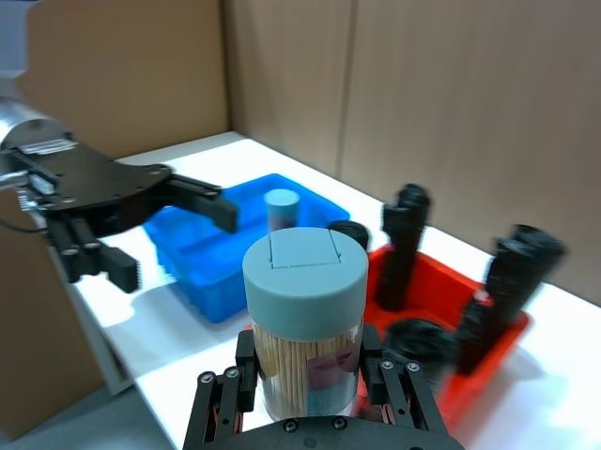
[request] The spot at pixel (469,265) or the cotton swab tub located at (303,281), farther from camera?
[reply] the spot at pixel (469,265)
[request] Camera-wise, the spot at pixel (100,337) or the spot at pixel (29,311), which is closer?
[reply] the spot at pixel (29,311)
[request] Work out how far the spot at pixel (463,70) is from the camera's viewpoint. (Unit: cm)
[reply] 50.7 centimetres
